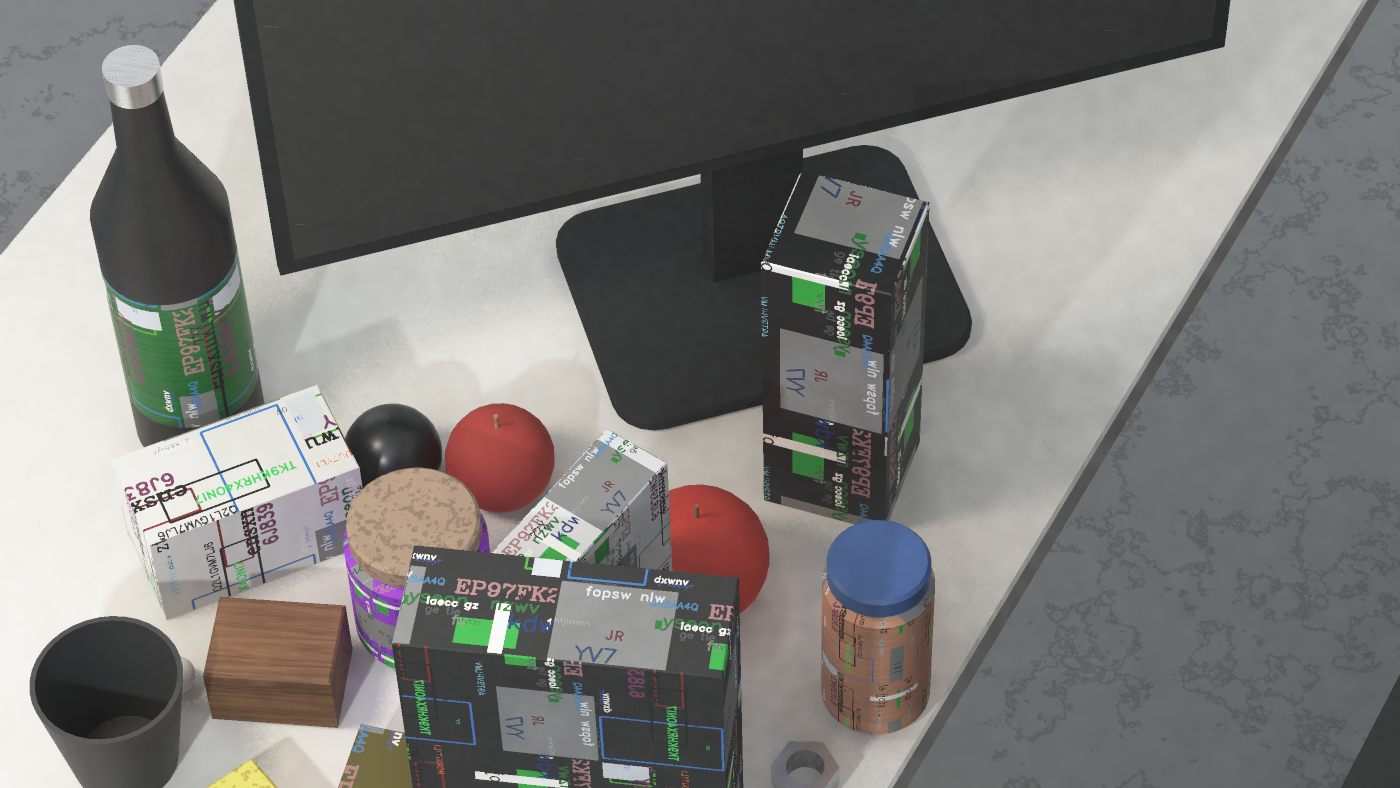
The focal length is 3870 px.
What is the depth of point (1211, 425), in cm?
306.6
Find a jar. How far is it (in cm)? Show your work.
Location: (877, 627)
Edge pixels: (822, 626), (932, 628)
Size in the image = √((932 - 822)² + (628 - 626)²) = 110 px
Physical size ≈ 5.8 cm
Distance from the camera = focal length × physical size / size in the image = 3870 × 5.8 / 110 = 204.1 cm
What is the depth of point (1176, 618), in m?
2.952
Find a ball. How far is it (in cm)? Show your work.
Location: (393, 441)
Edge pixels: (351, 450), (436, 431)
Size in the image = √((436 - 351)² + (450 - 431)²) = 87 px
Physical size ≈ 4.9 cm
Distance from the camera = focal length × physical size / size in the image = 3870 × 4.9 / 87 = 218.0 cm
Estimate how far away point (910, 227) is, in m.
2.059
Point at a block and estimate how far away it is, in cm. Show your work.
Location: (278, 662)
Edge pixels: (207, 657), (348, 667)
Size in the image = √((348 - 207)² + (667 - 657)²) = 141 px
Physical size ≈ 7.7 cm
Distance from the camera = focal length × physical size / size in the image = 3870 × 7.7 / 141 = 211.3 cm
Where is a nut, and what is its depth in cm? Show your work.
Location: (805, 758)
Edge pixels: (772, 764), (837, 764)
Size in the image = 837 - 772 = 65 px
Physical size ≈ 3.5 cm
Distance from the camera = focal length × physical size / size in the image = 3870 × 3.5 / 65 = 208.4 cm
